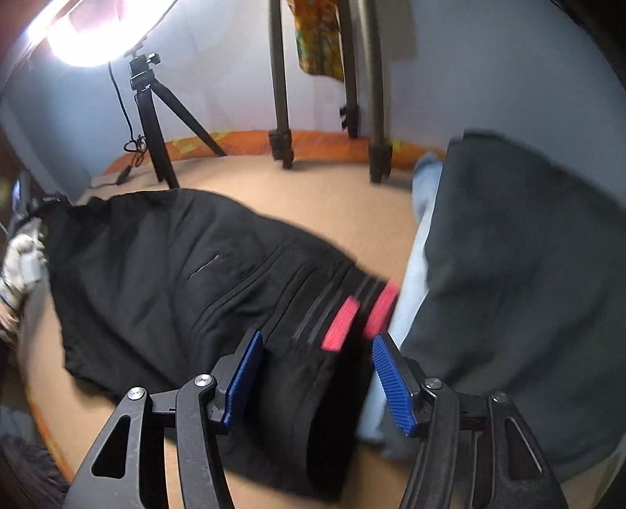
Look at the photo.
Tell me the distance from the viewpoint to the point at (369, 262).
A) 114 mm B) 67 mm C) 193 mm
C
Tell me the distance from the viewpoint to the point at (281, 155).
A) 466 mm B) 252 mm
B
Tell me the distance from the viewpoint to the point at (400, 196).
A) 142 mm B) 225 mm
B
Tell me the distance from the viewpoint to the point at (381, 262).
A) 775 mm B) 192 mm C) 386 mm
B
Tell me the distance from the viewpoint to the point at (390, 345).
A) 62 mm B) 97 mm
B
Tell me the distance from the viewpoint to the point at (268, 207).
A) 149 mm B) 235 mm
B
